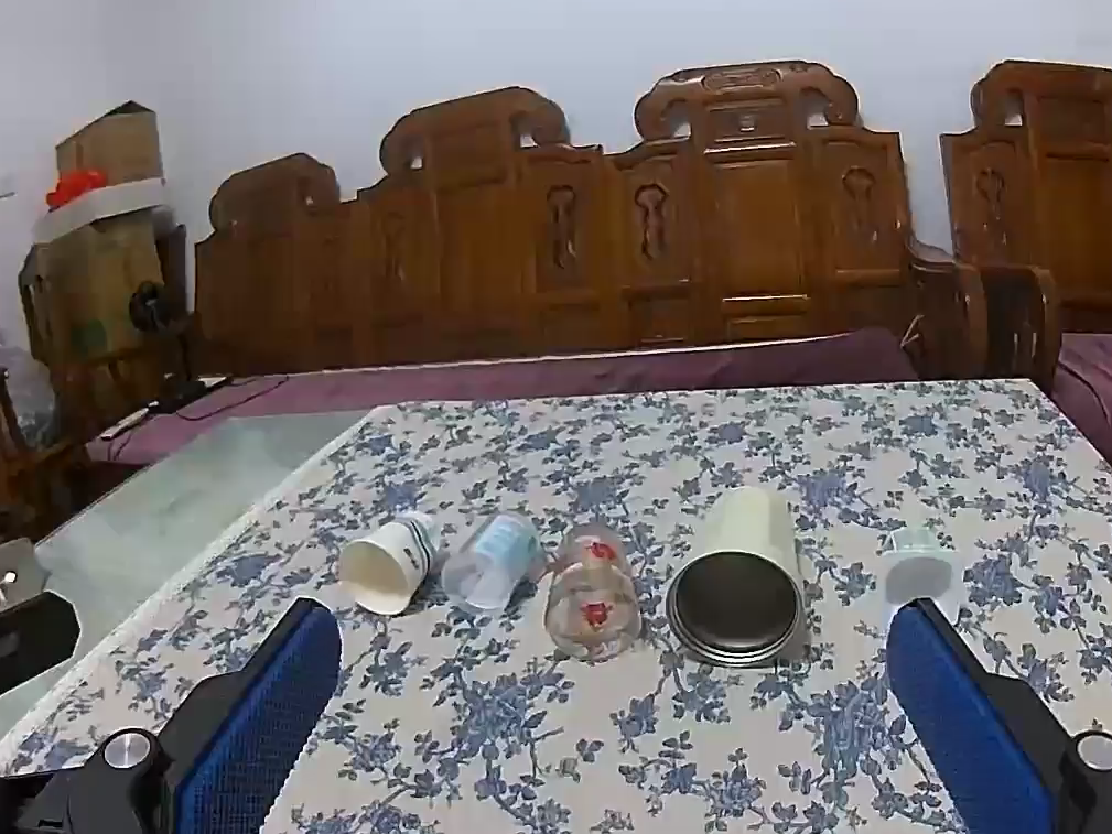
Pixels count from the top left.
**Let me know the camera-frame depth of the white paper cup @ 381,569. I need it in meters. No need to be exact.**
0.53 meters

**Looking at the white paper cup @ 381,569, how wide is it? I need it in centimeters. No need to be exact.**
6 centimeters

